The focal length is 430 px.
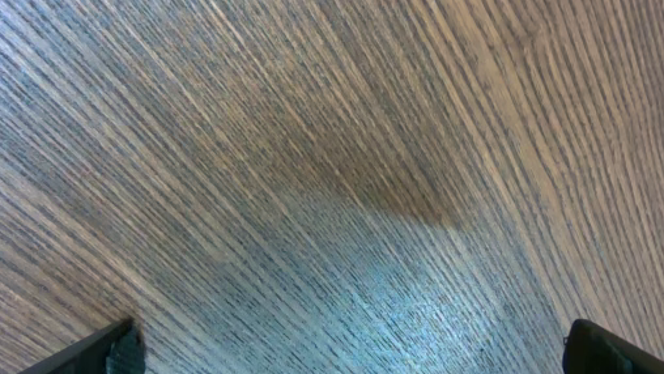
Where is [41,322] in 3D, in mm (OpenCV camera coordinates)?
(-63, 29, 94)

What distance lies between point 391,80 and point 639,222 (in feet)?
0.32

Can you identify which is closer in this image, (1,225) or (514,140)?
(1,225)

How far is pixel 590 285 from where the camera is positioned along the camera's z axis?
0.13m

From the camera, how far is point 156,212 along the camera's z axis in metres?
0.09

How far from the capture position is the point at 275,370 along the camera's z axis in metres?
0.11

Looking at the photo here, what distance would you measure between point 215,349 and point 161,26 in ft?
0.25

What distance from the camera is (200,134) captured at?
0.297ft

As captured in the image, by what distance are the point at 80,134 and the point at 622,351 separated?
0.11m

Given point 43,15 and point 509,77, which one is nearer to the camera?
point 43,15

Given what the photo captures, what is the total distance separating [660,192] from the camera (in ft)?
0.42

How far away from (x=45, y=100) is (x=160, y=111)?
0.065 ft

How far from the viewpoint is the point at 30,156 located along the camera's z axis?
0.08m

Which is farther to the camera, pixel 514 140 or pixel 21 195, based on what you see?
pixel 514 140

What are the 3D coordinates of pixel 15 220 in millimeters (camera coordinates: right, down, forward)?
(-63, 7, 87)

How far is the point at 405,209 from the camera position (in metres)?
0.11

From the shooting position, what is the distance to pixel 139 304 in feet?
0.32

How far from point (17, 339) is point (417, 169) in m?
0.10

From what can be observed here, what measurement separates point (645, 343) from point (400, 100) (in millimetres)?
137

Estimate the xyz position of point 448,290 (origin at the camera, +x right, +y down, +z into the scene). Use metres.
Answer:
(0.033, 0.030, 0.119)

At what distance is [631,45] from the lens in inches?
4.31
